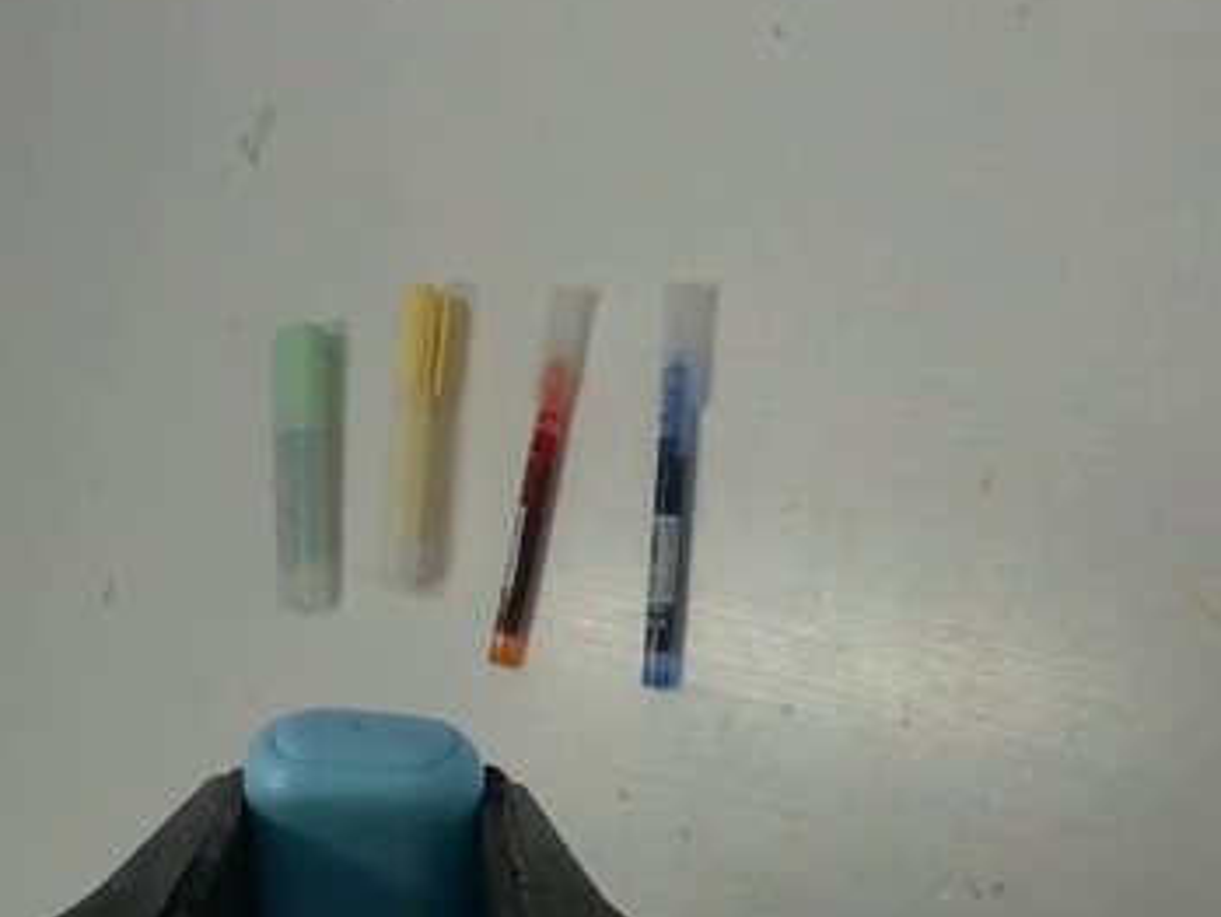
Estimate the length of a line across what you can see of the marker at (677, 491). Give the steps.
Physical span ~ 14.2 cm
Opposite edges: (664, 688), (692, 283)
Apparent span = sqrt((692 - 664)**2 + (688 - 283)**2) = 406 px
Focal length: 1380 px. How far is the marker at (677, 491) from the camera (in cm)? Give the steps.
Depth = focal length * physical span / apparent span = 1380 * 14.2 / 406 = 48.3 cm
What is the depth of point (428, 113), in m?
0.563
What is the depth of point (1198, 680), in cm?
37.4
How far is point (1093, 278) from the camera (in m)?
0.404
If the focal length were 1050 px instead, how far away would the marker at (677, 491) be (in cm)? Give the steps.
Depth = focal length * physical span / apparent span = 1050 * 14.2 / 406 = 36.7 cm
